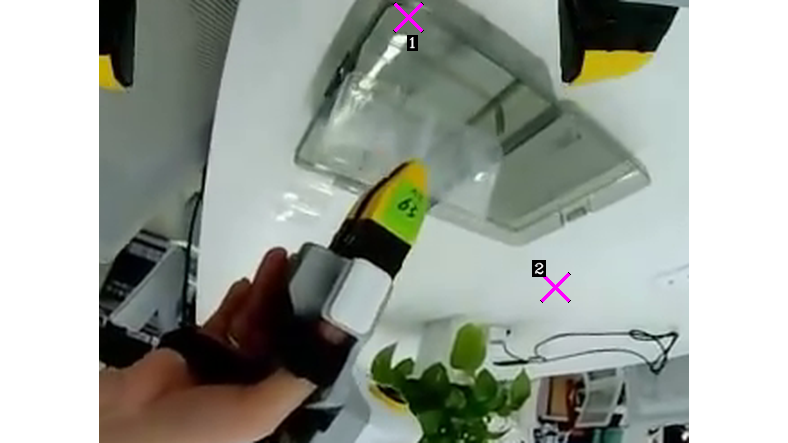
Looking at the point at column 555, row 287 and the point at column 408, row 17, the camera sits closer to the point at column 408, row 17.
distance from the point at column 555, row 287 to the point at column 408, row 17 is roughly 44.4 cm
